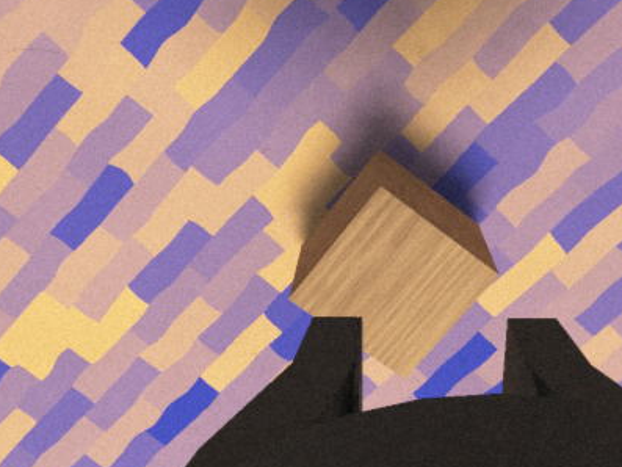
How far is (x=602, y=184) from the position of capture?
23.4 centimetres

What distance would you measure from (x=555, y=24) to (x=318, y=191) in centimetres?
8.9

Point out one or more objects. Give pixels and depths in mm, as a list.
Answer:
- block (394, 264): 204 mm

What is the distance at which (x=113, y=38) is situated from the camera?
0.231 m

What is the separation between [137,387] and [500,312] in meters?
0.131

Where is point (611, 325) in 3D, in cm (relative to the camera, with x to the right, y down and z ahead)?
(10.3, 3.2, 25.0)

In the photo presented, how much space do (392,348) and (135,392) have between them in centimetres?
10.7

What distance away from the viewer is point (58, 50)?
233 mm

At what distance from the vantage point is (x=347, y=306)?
20.9cm

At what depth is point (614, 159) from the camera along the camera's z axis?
23.1 cm

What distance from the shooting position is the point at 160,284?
257mm

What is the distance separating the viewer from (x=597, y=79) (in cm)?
22.3

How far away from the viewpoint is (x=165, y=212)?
24.8cm

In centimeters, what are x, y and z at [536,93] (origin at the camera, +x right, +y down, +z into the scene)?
(6.9, -4.3, 22.6)
